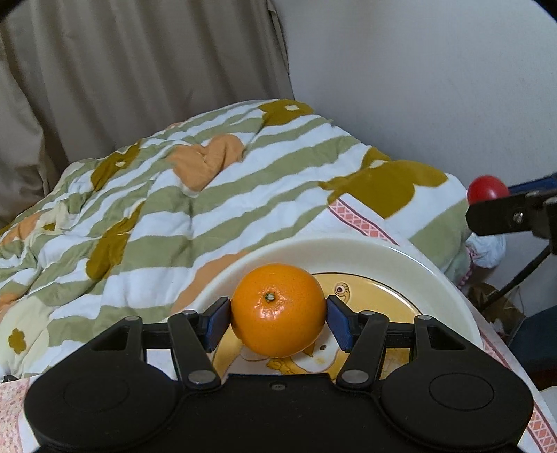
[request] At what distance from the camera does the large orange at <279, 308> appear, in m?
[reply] ~0.131 m
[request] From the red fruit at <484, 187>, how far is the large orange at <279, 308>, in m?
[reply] ~0.135 m
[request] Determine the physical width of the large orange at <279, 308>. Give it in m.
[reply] ~0.052 m
